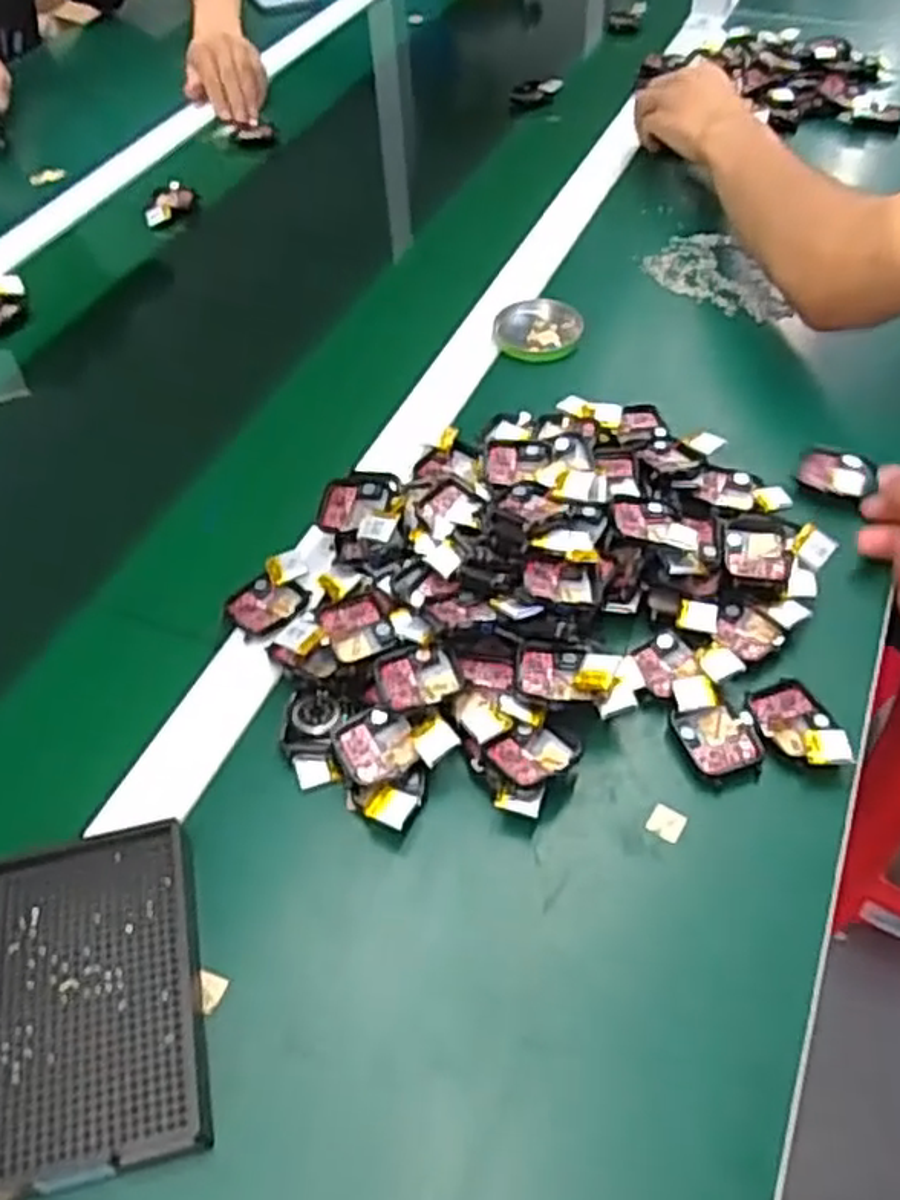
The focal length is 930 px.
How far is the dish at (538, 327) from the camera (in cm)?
71.0
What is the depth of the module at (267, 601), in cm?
54.0
